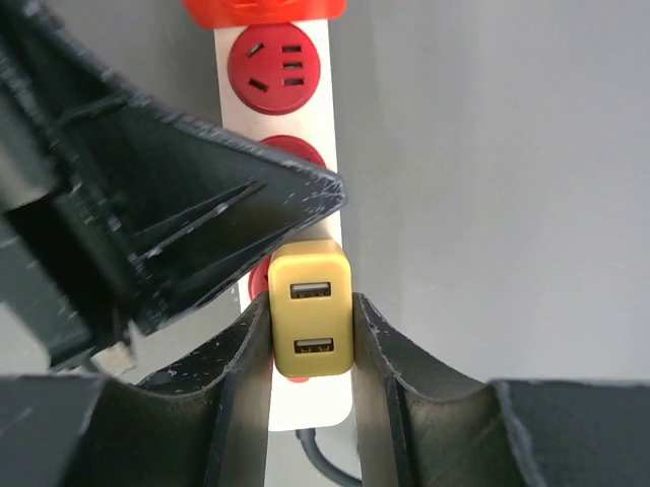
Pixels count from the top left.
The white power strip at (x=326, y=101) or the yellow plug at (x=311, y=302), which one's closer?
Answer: That would be the yellow plug.
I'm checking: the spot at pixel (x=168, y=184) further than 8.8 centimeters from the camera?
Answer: yes
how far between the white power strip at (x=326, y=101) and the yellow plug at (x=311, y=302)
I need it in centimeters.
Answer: They're about 8.6 centimeters apart.
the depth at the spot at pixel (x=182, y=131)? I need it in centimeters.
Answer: It's 11.6 centimeters away.
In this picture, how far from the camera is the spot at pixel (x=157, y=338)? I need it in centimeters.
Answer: 22.4 centimeters, roughly.
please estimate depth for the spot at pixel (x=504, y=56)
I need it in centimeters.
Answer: Around 20.6 centimeters.
